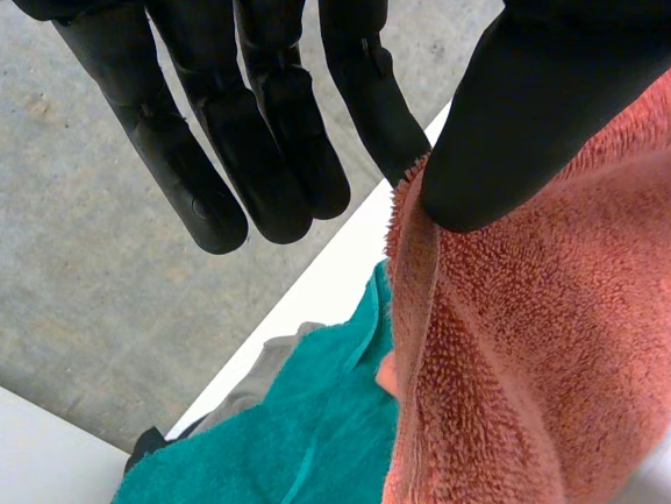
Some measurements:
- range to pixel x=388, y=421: 29.7 cm
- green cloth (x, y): x=278, y=454
